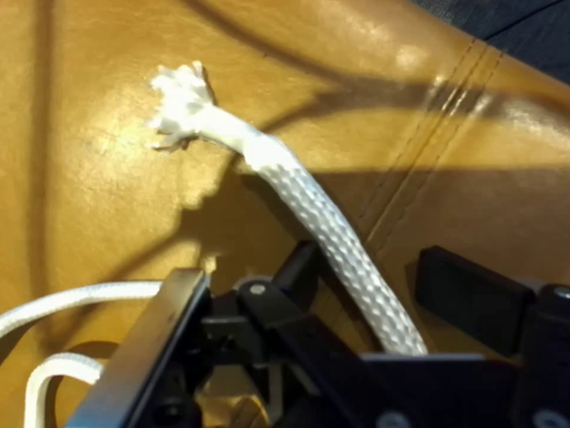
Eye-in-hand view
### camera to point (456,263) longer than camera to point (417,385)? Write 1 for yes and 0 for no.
1

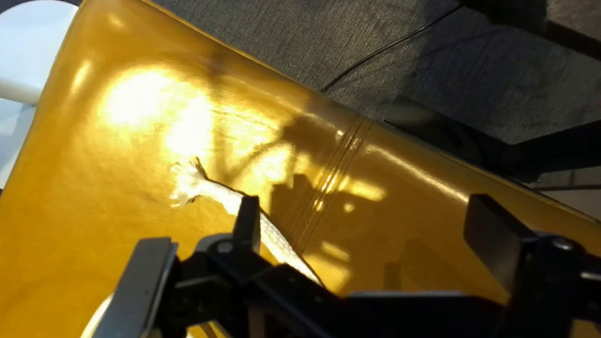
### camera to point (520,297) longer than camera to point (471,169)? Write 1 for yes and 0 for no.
0

